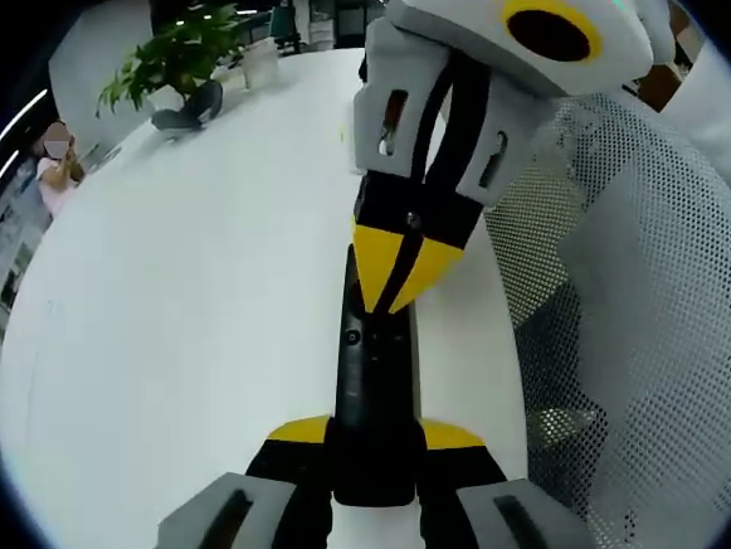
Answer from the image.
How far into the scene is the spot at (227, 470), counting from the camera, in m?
0.108 metres
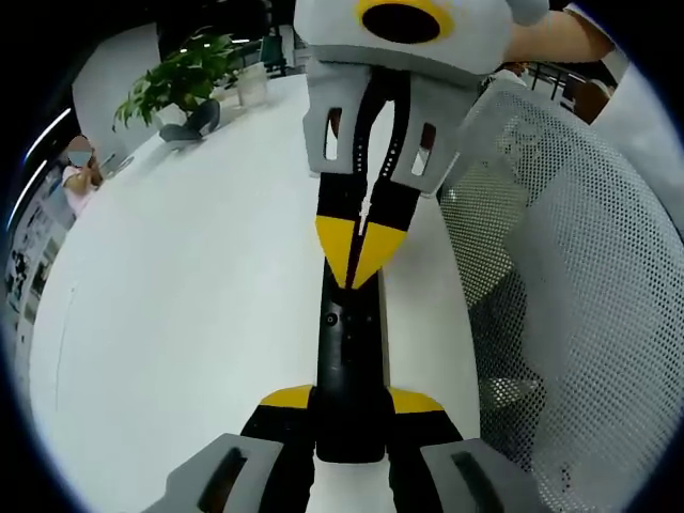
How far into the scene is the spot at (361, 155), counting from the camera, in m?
0.108 metres
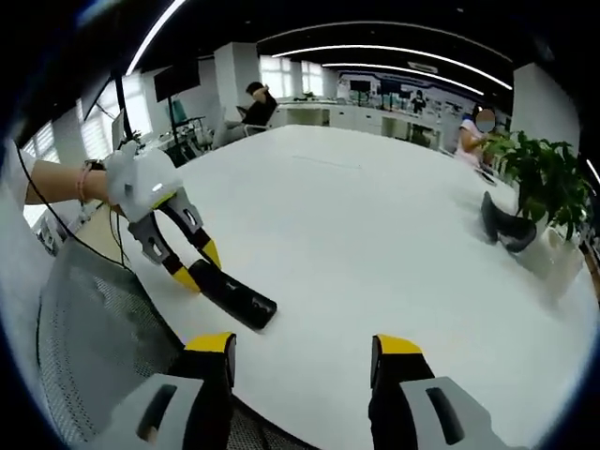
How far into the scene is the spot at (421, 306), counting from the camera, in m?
0.220 metres
